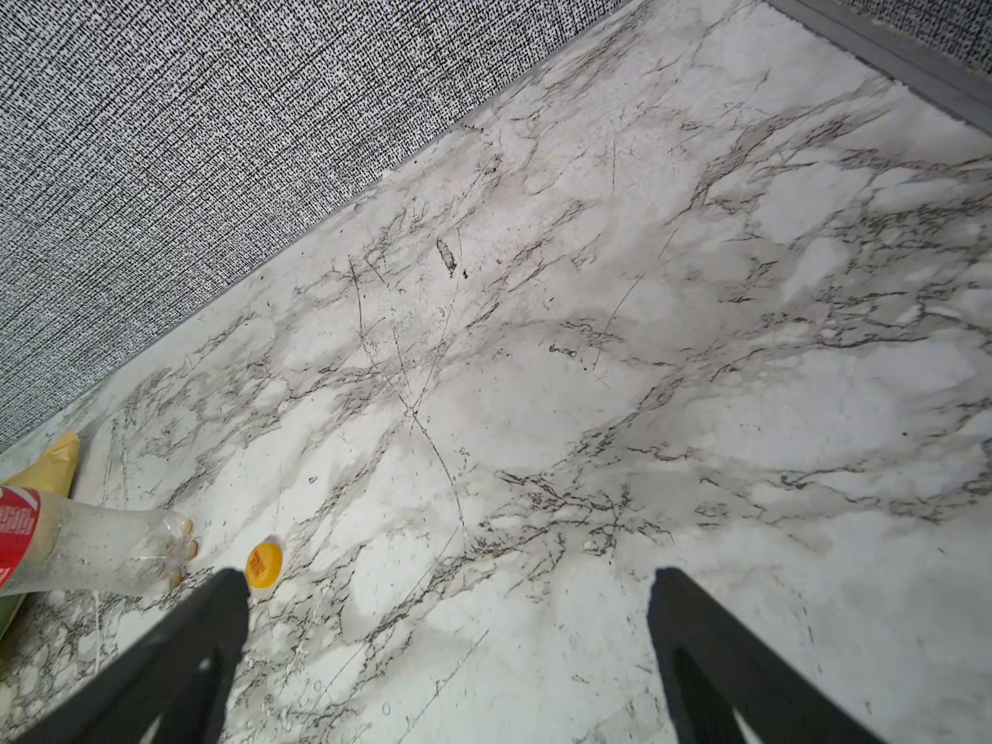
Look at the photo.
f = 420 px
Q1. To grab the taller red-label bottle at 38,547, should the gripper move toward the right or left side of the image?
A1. left

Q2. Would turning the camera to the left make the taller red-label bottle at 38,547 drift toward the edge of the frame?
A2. no

